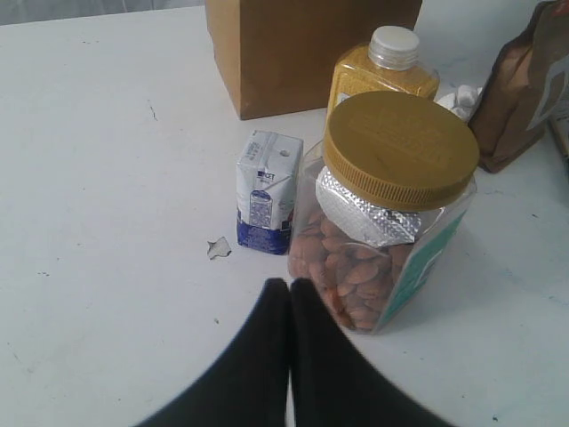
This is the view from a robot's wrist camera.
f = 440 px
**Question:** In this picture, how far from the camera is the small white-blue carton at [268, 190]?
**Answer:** 327 millimetres

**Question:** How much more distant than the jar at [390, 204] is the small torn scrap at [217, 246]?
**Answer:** 140 millimetres

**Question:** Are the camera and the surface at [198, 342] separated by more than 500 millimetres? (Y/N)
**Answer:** N

